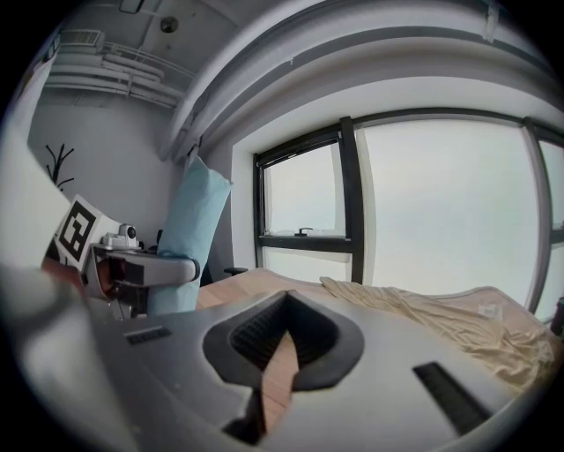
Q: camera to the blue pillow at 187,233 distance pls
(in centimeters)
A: Around 12.5 centimeters
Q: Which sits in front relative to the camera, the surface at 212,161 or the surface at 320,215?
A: The surface at 320,215
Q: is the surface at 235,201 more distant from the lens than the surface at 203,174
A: Yep
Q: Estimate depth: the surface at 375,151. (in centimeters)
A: Around 76.1 centimeters
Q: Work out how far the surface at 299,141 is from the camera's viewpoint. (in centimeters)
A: Around 104.5 centimeters
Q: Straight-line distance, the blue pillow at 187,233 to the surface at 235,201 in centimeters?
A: Around 108.8 centimeters
